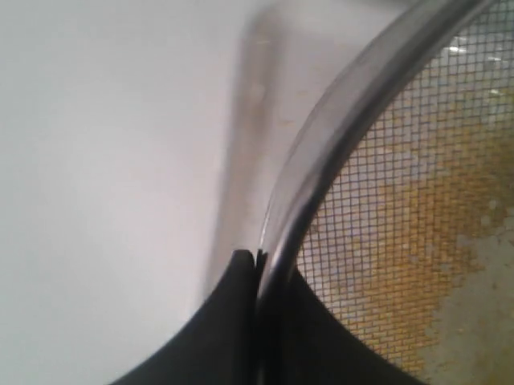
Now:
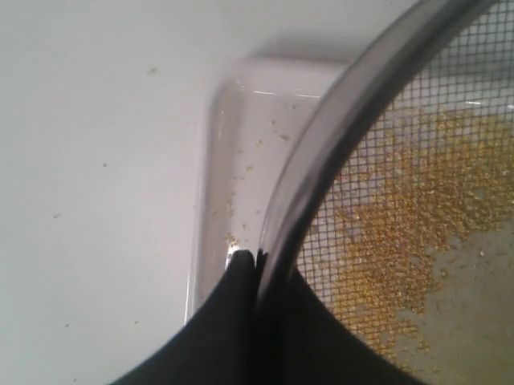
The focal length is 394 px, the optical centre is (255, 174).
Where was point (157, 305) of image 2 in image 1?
[163, 269]
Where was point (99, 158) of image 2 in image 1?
[116, 78]
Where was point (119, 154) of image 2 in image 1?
[144, 77]
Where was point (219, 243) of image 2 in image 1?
[252, 204]
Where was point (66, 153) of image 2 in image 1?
[73, 65]
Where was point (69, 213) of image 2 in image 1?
[67, 143]
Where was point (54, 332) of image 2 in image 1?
[27, 288]
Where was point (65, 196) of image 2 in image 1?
[65, 121]
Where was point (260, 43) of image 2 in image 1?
out of view
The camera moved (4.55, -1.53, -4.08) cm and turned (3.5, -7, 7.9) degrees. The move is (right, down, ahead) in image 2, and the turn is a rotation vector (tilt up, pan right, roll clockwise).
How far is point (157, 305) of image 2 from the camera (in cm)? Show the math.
Match in image 1: (163, 269)
Lens distortion: small
With the camera's turn undone = (163, 269) rotated by (-3.5, 7, -7.9) degrees = (227, 301)
Parallax in x = 227 - 157 = 70 px
Pixels from centre = 227 - 255 = -28 px
Depth = (focal length * move right - pixels from centre * move ahead) / parallax = (394 * 4.55 - (-28) * (-4.08)) / 70 = (1792.7 - 114.24) / 70 = 1678.46 / 70 = 24.0 cm
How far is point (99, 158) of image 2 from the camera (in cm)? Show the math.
Match in image 1: (116, 78)
Lens distortion: small
With the camera's turn undone = (116, 78) rotated by (-3.5, 7, -7.9) degrees = (160, 122)
Parallax in x = 160 - 99 = 61 px
Pixels from centre = 160 - 255 = -95 px
Depth = (focal length * move right - pixels from centre * move ahead) / parallax = (394 * 4.55 - (-95) * (-4.08)) / 61 = (1792.7 - 387.6) / 61 = 1405.1 / 61 = 23.0 cm
